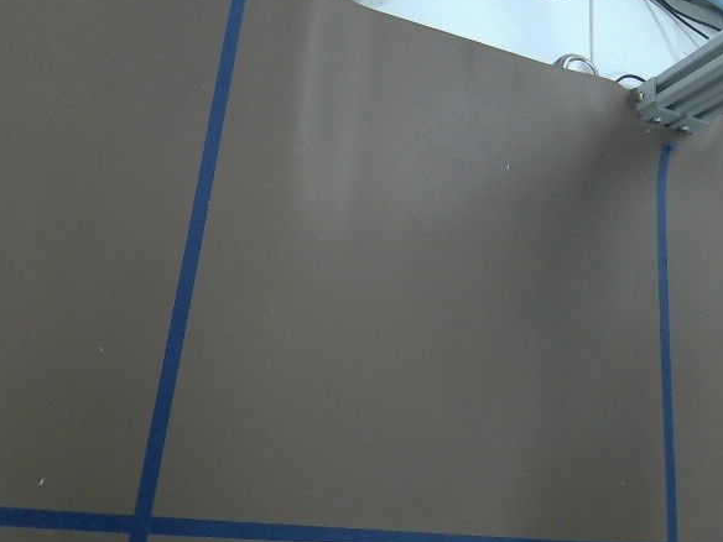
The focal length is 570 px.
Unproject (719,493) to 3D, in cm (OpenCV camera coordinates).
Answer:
(29.9, 18.6, 48.1)

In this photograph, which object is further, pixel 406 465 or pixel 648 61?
pixel 648 61

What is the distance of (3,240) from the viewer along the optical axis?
0.347 m

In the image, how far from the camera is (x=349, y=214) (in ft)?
1.393

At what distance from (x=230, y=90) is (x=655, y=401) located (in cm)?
41.9

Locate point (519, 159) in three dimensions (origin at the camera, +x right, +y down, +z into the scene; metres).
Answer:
(0.132, -0.094, 0.485)

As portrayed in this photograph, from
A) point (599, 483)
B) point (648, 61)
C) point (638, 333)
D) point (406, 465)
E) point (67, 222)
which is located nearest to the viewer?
point (67, 222)

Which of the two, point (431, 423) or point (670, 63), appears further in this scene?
point (670, 63)

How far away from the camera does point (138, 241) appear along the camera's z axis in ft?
1.223

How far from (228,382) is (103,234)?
0.125 meters

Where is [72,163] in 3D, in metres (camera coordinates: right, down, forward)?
(-0.187, -0.069, 0.370)

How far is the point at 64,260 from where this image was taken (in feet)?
1.170

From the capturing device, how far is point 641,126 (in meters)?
0.535

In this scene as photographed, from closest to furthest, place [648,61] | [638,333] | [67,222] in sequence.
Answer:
[67,222], [638,333], [648,61]

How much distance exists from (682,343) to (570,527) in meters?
0.192

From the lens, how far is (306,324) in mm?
397

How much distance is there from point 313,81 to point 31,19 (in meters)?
0.195

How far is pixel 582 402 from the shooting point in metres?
0.456

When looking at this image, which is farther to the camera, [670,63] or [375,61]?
[670,63]

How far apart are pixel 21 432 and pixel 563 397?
0.376 m

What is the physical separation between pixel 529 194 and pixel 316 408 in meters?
0.250

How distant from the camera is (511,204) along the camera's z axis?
474 mm

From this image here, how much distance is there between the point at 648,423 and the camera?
472mm
